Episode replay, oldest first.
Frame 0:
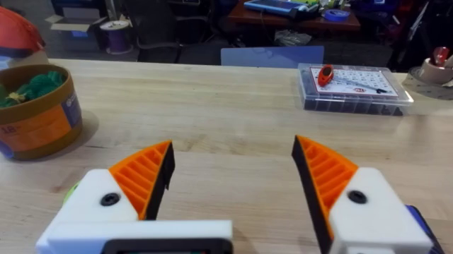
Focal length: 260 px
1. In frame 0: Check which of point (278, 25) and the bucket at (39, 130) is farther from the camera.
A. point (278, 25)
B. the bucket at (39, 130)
A
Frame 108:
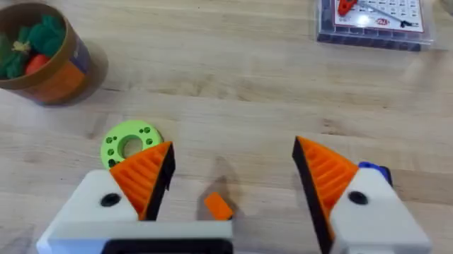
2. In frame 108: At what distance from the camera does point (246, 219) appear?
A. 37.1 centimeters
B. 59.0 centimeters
A
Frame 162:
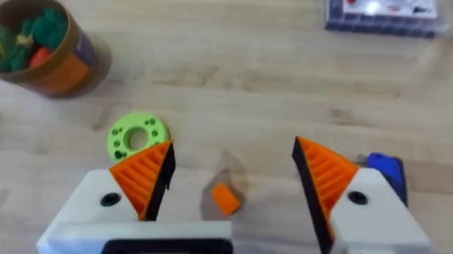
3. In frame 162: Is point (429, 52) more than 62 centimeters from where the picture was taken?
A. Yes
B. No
B
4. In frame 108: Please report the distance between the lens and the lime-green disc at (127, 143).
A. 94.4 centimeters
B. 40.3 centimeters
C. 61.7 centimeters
B
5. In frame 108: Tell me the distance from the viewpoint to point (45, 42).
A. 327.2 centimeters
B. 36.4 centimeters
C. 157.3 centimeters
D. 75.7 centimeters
B
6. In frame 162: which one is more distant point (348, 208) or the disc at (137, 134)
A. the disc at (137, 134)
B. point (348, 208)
A
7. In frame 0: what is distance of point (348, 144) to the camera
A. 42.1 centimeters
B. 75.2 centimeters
A
